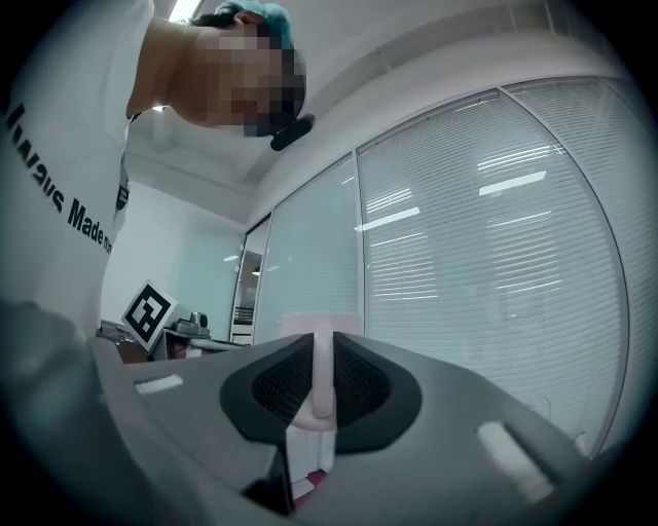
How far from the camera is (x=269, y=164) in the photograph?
2.440 m

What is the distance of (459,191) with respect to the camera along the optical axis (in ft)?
1.728

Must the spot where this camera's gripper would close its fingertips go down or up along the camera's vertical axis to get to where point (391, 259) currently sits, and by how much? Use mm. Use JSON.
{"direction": "up", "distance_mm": 61}

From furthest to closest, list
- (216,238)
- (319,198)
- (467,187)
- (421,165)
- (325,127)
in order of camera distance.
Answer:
(216,238)
(325,127)
(319,198)
(421,165)
(467,187)

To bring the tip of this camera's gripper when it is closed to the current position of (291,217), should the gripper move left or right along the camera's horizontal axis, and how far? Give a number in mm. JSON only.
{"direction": "left", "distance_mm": 352}

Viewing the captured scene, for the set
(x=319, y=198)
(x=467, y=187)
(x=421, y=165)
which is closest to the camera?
(x=467, y=187)

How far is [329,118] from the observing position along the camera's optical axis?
1.539 metres

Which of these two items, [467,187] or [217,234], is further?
[217,234]

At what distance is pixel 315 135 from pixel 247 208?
1.757 metres

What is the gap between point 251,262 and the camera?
2.455m

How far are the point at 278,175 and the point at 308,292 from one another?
6.370 feet

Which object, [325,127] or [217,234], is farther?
[217,234]

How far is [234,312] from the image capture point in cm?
214.8

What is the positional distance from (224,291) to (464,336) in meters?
2.682

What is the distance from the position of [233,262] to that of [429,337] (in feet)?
8.580

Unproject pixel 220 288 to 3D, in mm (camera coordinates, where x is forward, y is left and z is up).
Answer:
(2066, 1651, -412)

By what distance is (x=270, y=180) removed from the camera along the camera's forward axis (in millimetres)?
2249

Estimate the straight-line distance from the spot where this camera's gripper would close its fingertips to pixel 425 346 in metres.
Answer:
0.592

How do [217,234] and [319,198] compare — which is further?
[217,234]

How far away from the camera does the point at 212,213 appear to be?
2.098 m

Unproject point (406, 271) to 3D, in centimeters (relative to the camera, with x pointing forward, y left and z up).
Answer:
(61.9, -32.9, -4.5)

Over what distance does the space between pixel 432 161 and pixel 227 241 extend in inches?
106.37

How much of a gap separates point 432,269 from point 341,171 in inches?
37.64

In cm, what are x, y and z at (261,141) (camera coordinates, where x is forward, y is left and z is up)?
(187.8, 101.0, 180.0)

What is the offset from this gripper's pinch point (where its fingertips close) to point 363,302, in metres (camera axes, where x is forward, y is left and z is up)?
(0.588, -0.166, -0.139)

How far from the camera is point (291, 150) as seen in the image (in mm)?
2054

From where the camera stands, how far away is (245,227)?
97.16 inches
